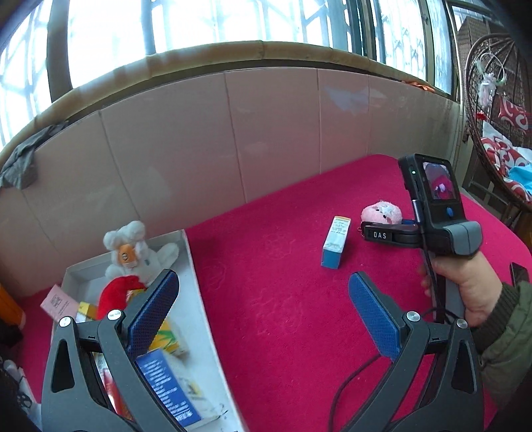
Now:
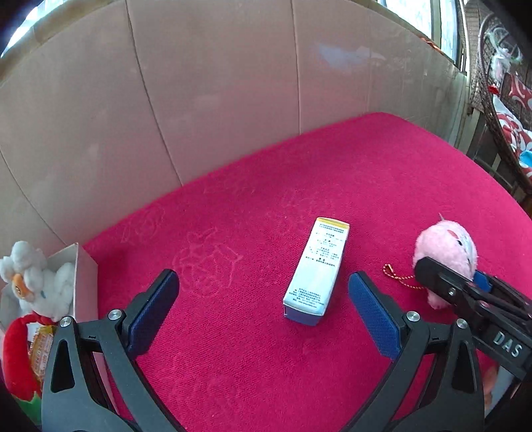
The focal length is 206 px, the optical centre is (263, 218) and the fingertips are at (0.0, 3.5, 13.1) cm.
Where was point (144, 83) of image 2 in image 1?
[232, 126]
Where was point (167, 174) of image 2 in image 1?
[238, 194]
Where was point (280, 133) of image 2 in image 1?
[308, 172]
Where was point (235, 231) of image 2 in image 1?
[289, 228]
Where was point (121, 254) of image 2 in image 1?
[212, 241]
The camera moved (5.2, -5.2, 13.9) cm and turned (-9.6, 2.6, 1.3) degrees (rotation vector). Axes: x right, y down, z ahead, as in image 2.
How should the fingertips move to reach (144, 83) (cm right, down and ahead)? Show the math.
Match in image 1: (232, 126)
Lens distortion: too large to triangulate
Estimated depth ≈ 14.5 cm
Right of the camera ≈ -11.7 cm
Down from the camera ≈ -13.3 cm
From the fingertips = (right, down, depth) - fingertips = (-11.7, -13.3, 14.5) - (0.0, 3.5, 13.1) = (-11.7, -16.8, 1.4) cm
Is that point where the fingertips would close? no
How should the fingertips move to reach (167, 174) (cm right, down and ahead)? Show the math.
Match in image 1: (238, 194)
Lens distortion: too large to triangulate
Estimated depth ≈ 22.2 cm
Right of the camera ≈ -11.4 cm
Down from the camera ≈ -5.2 cm
From the fingertips = (right, down, depth) - fingertips = (-11.4, -5.2, 22.2) - (0.0, 3.5, 13.1) = (-11.4, -8.7, 9.1) cm
Is that point where the fingertips would close? no
